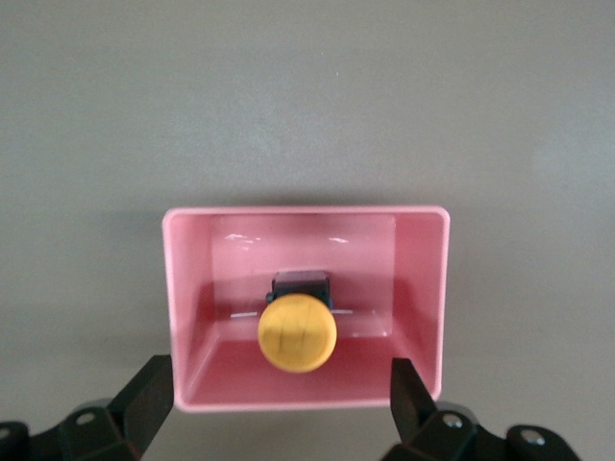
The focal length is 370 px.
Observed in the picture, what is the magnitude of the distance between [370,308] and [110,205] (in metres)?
0.195

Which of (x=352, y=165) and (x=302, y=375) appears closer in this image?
(x=302, y=375)

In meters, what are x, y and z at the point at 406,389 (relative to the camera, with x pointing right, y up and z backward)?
(0.032, -0.052, -0.123)

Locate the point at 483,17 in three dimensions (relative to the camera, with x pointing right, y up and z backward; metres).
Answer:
(0.117, 0.144, -0.248)

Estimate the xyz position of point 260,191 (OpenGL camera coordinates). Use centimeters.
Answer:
(-3.4, 2.8, -25.5)

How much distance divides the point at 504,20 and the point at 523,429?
258 millimetres

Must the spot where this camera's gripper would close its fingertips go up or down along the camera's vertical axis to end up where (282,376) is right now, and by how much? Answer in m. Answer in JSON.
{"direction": "down", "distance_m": 0.029}

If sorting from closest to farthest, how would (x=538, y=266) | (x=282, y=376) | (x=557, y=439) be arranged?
1. (x=557, y=439)
2. (x=282, y=376)
3. (x=538, y=266)

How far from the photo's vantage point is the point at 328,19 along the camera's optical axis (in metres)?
0.242

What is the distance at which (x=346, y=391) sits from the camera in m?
0.217

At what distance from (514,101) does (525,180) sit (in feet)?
0.183

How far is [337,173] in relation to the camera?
0.840 ft

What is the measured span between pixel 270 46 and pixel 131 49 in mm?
90

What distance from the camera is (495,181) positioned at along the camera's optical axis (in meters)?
0.264

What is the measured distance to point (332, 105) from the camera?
9.83 inches

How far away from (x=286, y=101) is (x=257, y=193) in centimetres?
6.5

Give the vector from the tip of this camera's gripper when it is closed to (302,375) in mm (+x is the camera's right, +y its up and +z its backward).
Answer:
(6, -29, -67)

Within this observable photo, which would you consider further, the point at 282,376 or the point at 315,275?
the point at 315,275

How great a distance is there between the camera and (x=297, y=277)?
247 mm

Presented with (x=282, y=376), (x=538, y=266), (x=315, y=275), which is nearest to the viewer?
(x=282, y=376)

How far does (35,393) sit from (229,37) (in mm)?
284

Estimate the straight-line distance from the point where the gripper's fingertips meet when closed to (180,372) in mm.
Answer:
70

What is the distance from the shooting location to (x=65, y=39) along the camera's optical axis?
0.235 metres

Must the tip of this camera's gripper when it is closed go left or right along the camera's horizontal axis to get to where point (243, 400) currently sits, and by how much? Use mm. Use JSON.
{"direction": "left", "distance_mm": 27}

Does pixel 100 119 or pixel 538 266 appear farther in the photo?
pixel 538 266

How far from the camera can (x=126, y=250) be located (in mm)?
255

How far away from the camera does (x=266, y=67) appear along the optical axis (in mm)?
244
